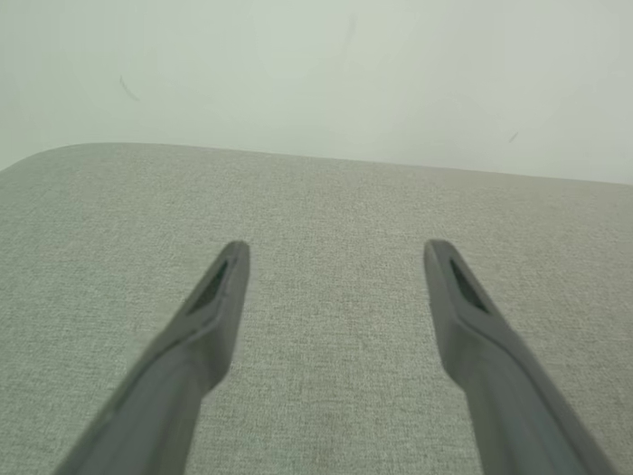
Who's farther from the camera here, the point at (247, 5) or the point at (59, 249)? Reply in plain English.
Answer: Comparing the point at (247, 5) with the point at (59, 249), the object at greater depth is the point at (247, 5).
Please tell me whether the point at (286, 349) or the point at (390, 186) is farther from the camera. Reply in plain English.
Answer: As for the point at (286, 349) and the point at (390, 186), the farther away is the point at (390, 186).
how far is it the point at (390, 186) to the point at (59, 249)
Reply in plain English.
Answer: Measured point to point, the point at (390, 186) and the point at (59, 249) are 27.4 cm apart.
